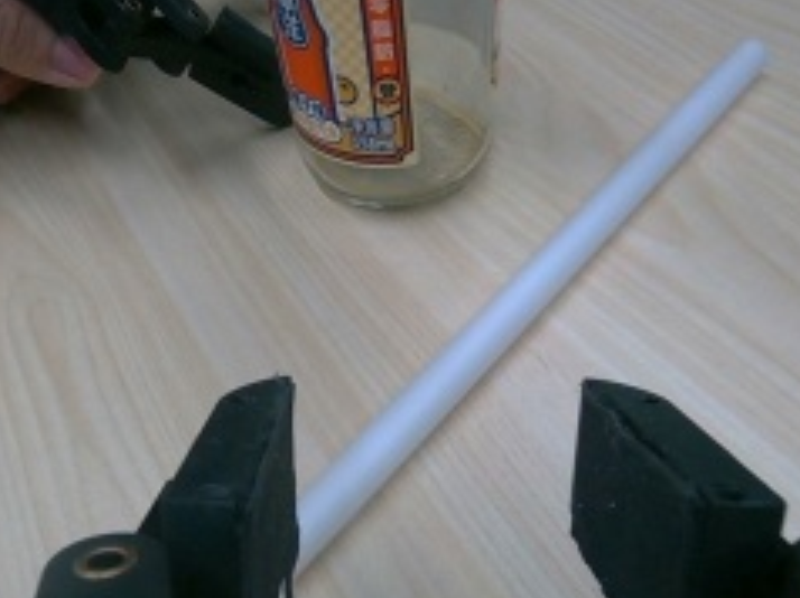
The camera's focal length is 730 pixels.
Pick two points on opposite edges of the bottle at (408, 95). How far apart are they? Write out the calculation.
True size ~ 5.5 cm
Edges: (290, 95), (489, 95)
Apparent size = 489 - 290 = 199 px
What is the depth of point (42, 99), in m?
0.281
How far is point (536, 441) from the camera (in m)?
0.174
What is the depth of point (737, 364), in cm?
18.1
